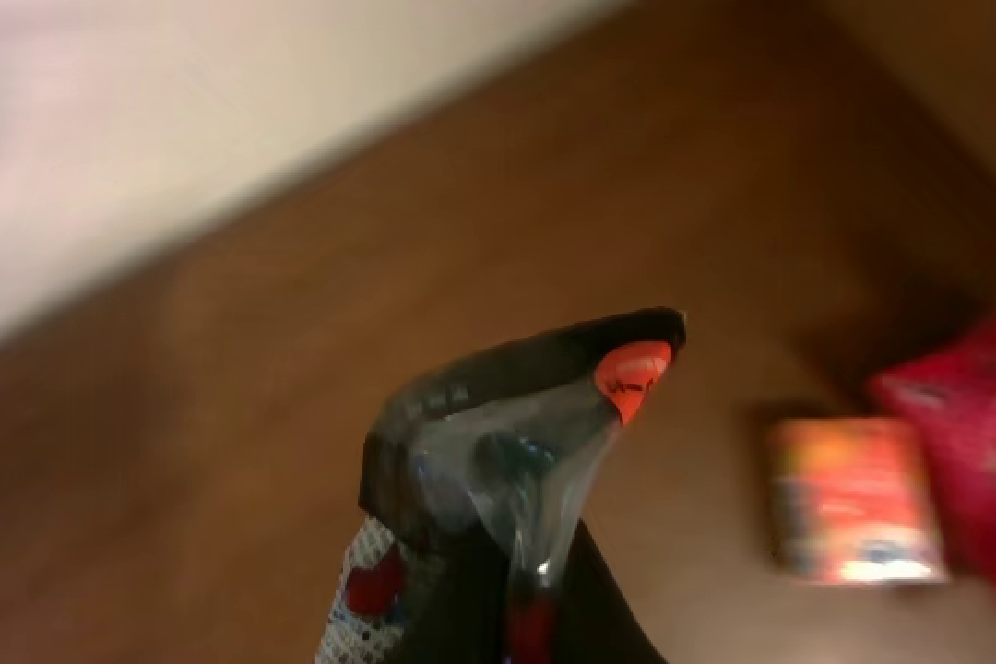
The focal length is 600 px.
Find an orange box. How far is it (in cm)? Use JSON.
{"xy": [862, 535], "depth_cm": 27.6}
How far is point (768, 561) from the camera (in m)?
0.287
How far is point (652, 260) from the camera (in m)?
0.328
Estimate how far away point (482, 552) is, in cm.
7.9
